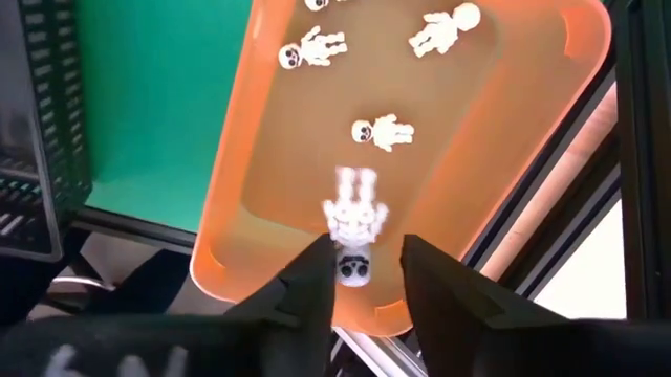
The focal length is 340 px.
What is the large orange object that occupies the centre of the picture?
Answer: It is a shallow orange tray with rounded corners.
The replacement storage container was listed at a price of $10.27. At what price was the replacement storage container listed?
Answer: The replacement storage container was listed at $10.27.
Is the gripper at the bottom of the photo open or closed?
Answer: The gripper is open, with a visible gap between its two fingers.
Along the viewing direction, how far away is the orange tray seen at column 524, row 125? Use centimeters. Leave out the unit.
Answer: 15.5
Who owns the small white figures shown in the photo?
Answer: It is not possible to tell from the photo who owns the small white figures.
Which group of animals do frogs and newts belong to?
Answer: Amphibians
